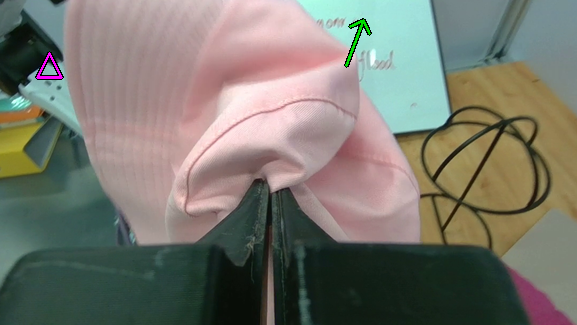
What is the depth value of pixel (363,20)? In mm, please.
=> 672 mm or so.
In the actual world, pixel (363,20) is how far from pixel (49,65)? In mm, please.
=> About 547 mm.
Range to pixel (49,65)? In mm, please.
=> Close to 465 mm.
